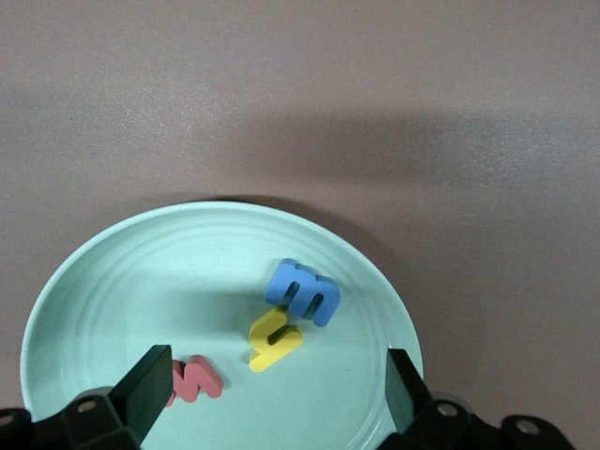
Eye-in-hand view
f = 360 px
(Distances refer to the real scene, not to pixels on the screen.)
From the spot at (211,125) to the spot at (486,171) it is 14 centimeters.
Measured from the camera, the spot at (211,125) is 18 centimeters away.
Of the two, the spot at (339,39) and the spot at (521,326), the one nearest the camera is the spot at (339,39).
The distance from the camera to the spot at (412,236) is 19 centimeters.
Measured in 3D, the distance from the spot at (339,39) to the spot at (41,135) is 15 centimeters.
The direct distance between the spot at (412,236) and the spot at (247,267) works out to 9 centimeters.
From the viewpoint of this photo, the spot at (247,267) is 19 centimeters away.
